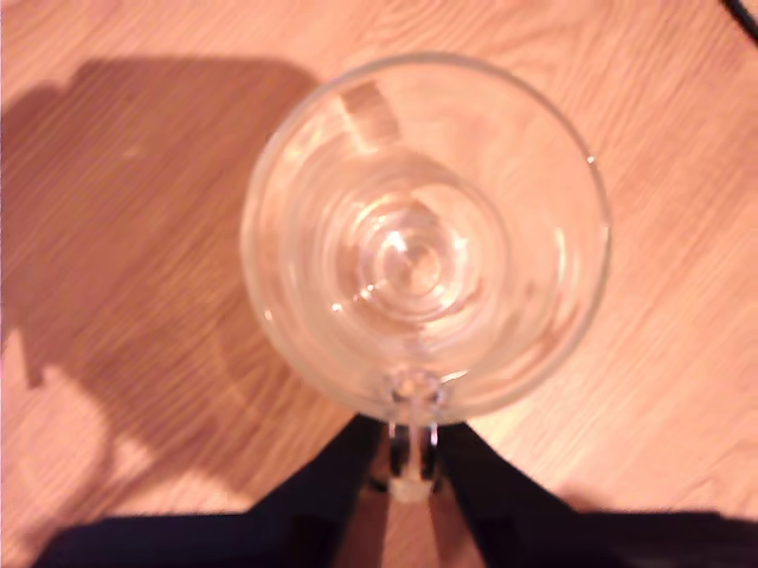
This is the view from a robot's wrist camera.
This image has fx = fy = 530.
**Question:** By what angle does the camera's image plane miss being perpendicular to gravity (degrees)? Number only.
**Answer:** 3

